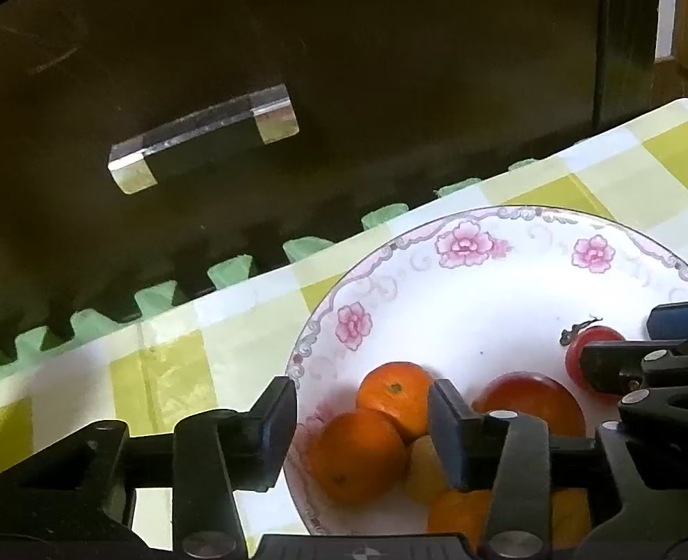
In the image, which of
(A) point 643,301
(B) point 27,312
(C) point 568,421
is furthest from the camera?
(B) point 27,312

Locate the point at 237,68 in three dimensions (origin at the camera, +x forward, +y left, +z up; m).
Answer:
(0.224, 0.050, 0.097)

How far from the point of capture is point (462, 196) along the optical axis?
0.285m

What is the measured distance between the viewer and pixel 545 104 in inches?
11.02

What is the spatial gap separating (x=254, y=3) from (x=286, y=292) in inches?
5.71

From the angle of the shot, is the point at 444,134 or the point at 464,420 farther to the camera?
the point at 444,134

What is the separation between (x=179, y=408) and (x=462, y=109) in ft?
0.704

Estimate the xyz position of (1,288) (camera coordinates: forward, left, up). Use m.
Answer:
(0.265, 0.208, -0.006)

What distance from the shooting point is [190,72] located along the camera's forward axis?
8.61 inches

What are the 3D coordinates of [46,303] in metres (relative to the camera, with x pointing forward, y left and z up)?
(0.281, 0.183, -0.015)

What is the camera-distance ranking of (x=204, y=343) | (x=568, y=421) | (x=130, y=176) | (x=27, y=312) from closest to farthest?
(x=568, y=421) < (x=130, y=176) < (x=204, y=343) < (x=27, y=312)

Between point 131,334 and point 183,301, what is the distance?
3.7cm

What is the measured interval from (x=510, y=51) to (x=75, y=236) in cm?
25.7

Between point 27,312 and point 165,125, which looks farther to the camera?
point 27,312

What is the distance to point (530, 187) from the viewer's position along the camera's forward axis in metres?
0.280

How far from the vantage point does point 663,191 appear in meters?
0.258

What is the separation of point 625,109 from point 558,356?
19.0 cm

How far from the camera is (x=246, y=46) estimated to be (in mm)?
218

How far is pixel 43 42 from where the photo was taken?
0.613 ft

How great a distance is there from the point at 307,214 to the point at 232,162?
5.5cm

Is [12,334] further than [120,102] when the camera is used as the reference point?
Yes

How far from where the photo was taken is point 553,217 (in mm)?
225

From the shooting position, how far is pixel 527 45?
25.0cm
